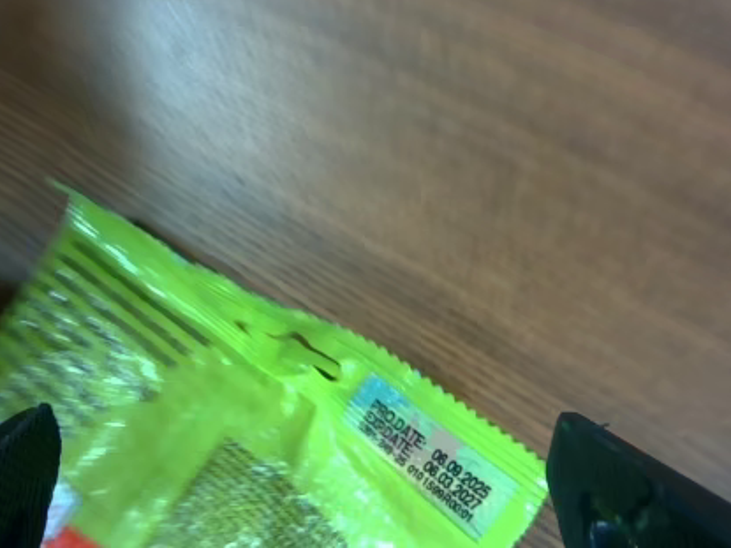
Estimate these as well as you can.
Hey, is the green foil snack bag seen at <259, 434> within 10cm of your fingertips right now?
Yes
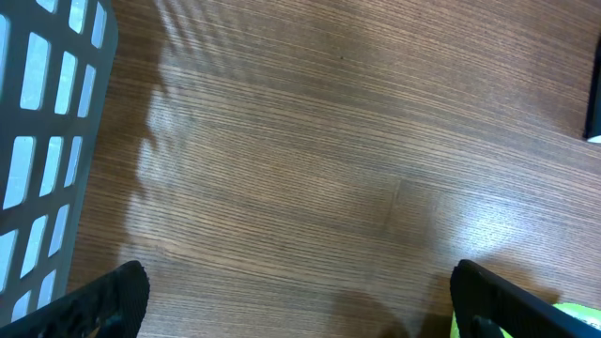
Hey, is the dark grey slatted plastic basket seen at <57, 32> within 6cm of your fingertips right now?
No
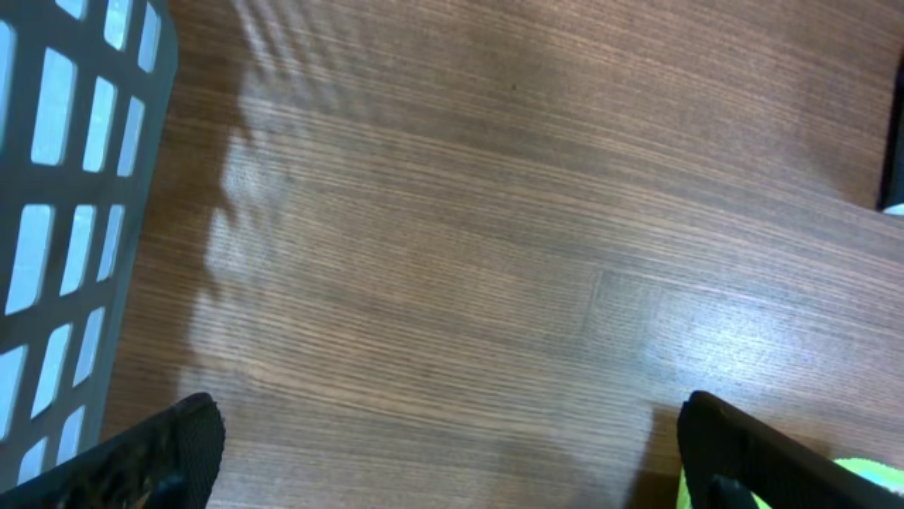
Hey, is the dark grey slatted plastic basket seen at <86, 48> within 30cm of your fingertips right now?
Yes
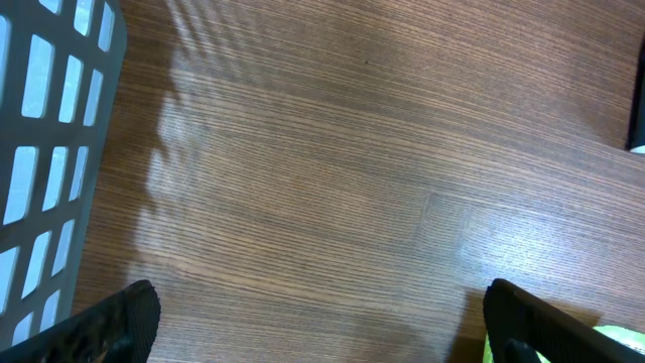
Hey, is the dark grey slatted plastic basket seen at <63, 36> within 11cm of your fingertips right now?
No
